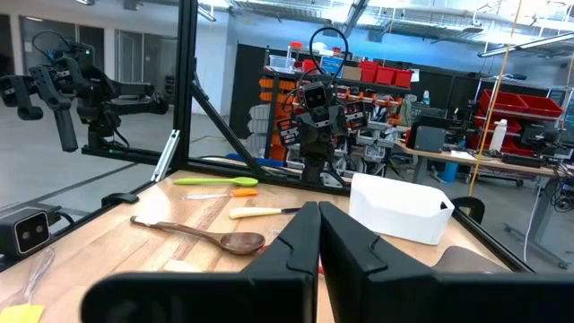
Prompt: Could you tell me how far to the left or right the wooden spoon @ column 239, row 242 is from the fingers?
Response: My estimate is 8.7 centimetres to the left.

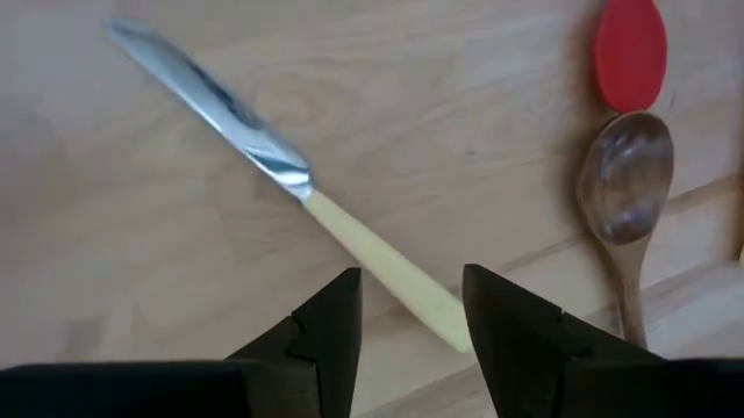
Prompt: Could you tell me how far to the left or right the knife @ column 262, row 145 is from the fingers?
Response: My estimate is 6.1 centimetres to the left.

